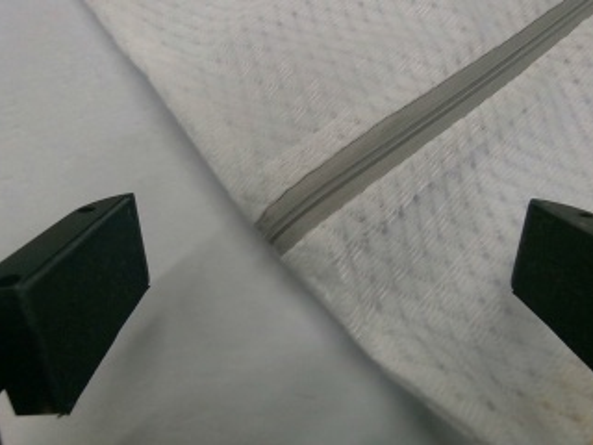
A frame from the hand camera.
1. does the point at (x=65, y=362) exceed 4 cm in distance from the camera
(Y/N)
Y.
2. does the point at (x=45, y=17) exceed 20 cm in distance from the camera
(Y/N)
N.
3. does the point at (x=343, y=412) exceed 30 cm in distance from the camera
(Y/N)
N.
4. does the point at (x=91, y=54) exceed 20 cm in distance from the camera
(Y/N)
N.
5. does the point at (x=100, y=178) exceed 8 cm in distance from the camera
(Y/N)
Y.
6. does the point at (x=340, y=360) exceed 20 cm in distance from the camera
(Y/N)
N.
